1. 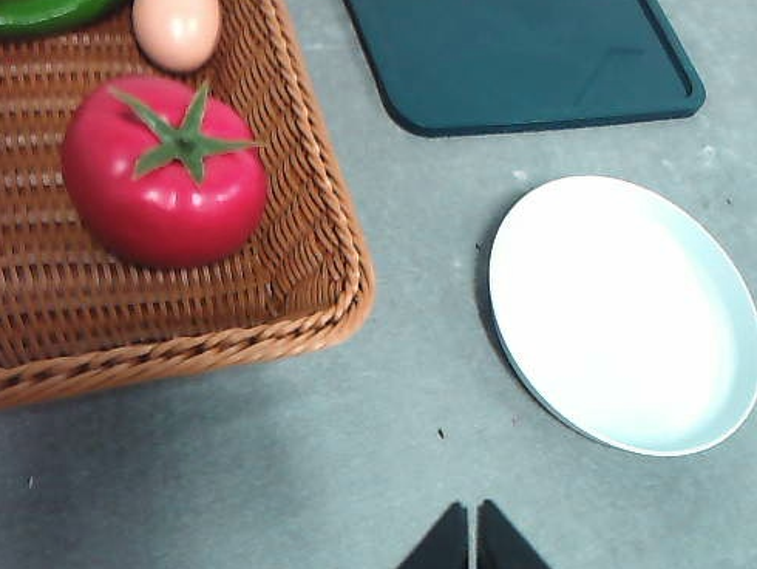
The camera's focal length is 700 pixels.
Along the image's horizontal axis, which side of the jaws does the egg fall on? left
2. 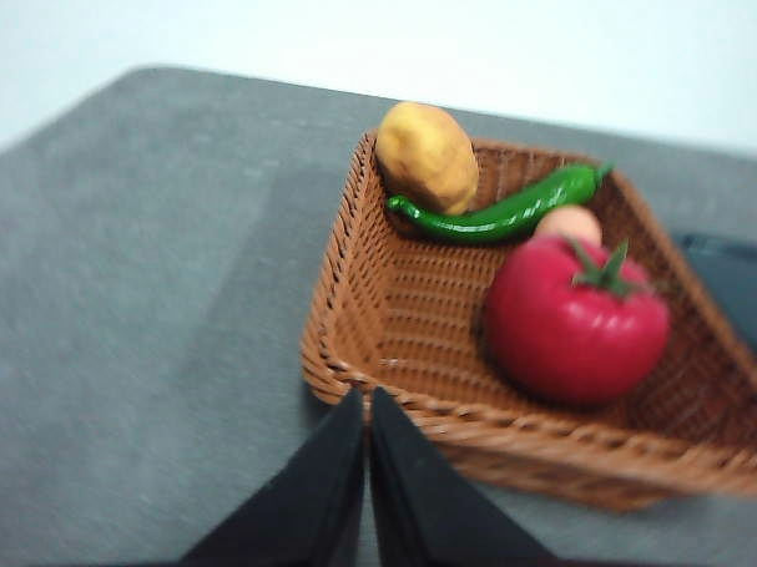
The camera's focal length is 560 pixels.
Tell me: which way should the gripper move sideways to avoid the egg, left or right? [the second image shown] left
